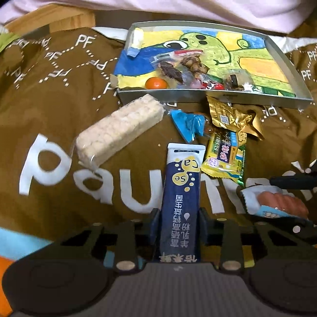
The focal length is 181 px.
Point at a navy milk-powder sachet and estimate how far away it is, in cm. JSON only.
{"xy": [181, 195], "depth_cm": 15.8}
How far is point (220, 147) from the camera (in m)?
0.222
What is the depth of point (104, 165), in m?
0.187
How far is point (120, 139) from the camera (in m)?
0.189
